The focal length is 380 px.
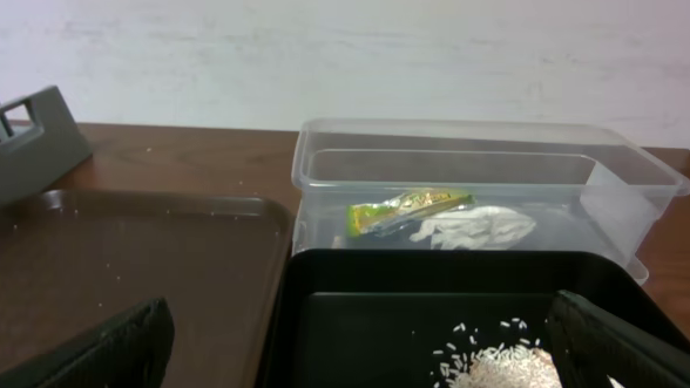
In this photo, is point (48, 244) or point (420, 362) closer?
point (420, 362)

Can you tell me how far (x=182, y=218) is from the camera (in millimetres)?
406

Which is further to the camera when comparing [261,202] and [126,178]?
[126,178]

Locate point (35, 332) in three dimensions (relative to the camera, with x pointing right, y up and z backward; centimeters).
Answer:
(-22.7, -10.2, -28.3)

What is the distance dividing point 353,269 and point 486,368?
0.121 metres

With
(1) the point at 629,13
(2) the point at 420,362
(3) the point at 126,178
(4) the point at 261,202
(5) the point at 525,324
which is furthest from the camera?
(1) the point at 629,13

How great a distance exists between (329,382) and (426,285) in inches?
4.52

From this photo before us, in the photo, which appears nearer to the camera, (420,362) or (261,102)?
(420,362)

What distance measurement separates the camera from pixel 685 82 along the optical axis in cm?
55.7

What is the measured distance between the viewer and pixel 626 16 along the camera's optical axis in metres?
0.513

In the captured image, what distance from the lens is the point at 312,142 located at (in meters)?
0.381

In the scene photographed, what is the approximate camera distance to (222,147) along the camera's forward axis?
56.2 centimetres

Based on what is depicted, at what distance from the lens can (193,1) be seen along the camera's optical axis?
0.523 m

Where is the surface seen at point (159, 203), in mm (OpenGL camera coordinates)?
(-202, -10, -417)

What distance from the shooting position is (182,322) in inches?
11.55

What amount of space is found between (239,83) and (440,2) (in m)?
0.313

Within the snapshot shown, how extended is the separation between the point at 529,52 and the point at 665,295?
364mm

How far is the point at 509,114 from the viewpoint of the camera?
593 millimetres

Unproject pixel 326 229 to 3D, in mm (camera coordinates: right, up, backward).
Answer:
(-15, -29, -313)

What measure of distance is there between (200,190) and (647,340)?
45.5 cm

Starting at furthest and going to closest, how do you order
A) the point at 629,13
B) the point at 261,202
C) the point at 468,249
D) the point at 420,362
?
1. the point at 629,13
2. the point at 261,202
3. the point at 468,249
4. the point at 420,362

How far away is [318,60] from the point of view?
558 mm

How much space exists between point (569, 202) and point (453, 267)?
0.125 m
